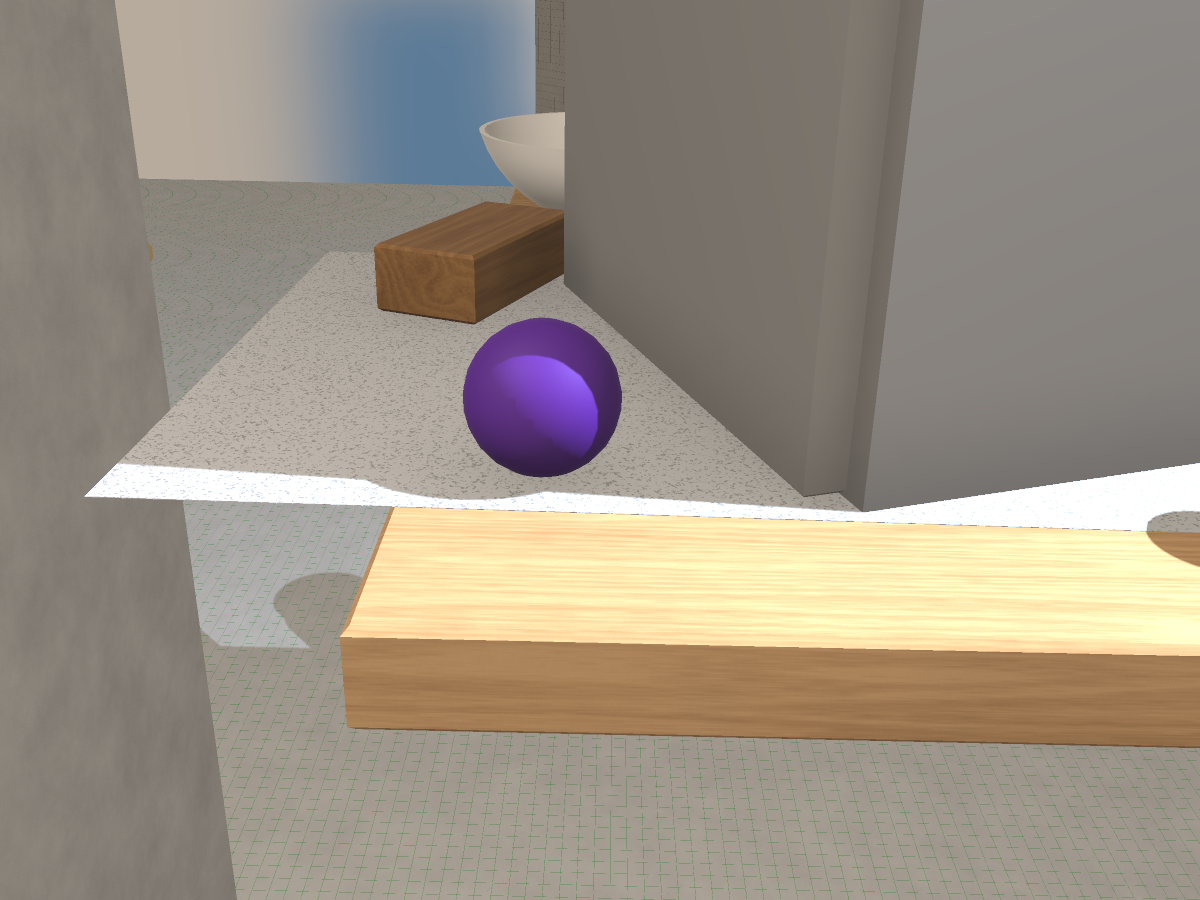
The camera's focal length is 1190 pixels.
From this vantage point, how far off is the block near (x=470, y=262)? (Unit: inches) Leave out the unit. 18.9
From this vantage point, how far off is the ball near (x=542, y=397)? (Unit: inches) Leave out the unit. 12.9
From this vantage point, how far off is the spot at pixel (x=280, y=331)? (Unit: inches) Leave out the unit. 18.9
From this vantage point, how far off is the spot at pixel (x=330, y=377)? (Unit: inches) Leave out the unit. 17.0
